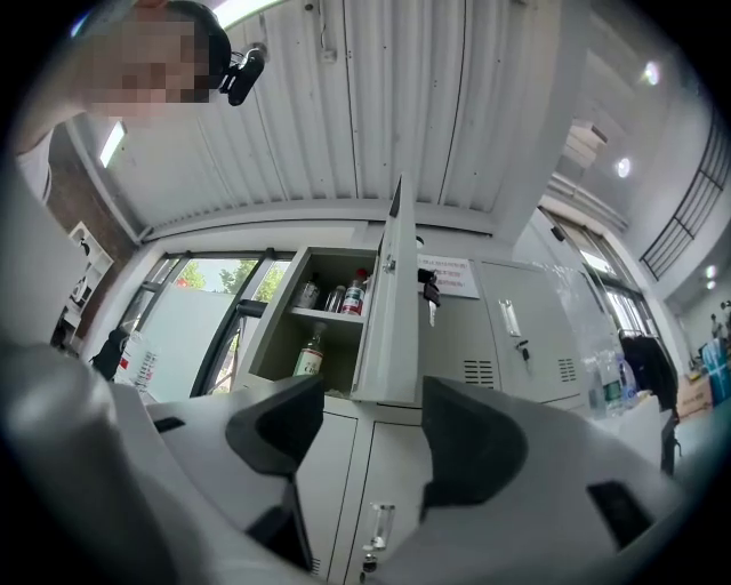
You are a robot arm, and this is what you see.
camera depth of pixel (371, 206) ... 54 inches
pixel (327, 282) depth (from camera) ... 27 inches
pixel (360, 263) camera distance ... 24 inches
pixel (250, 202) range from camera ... 61 inches
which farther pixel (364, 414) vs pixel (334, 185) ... Pixel (334, 185)
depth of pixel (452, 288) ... 17 inches
